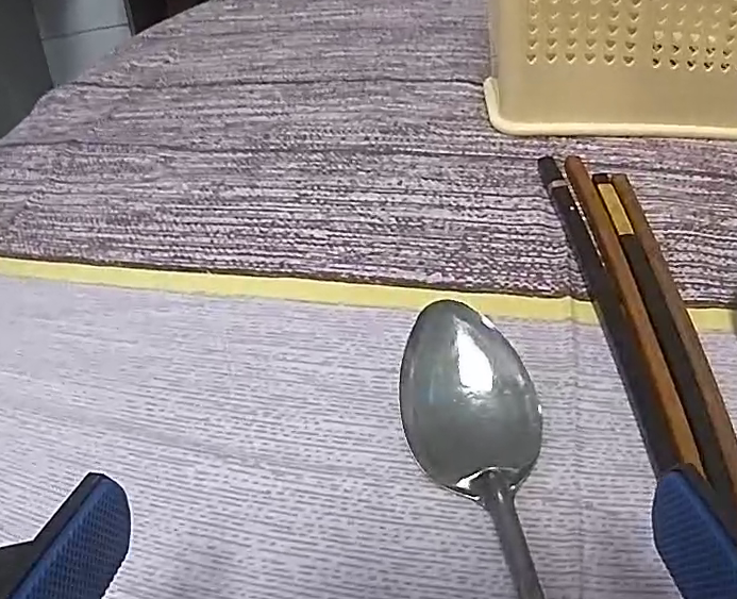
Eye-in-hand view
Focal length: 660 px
Q: Work out how far the ornate spoon near <501, 479> is from the camera's viewpoint. Answer in m.
A: 0.159 meters
Q: Distance from camera to the spot at <515, 222> minus distance to the spot at <229, 390>: what is it (m)?
A: 0.047 meters
Q: Is the spot at <291, 136> in excess of 0.6 meters from the lens?
A: No
Q: From where this photo was taken, how far away is the spot at <598, 398> (m)?
A: 0.179 meters
Q: Determine whether the spot at <596, 503> is positioned farther from the camera than the spot at <265, 332>.
A: No
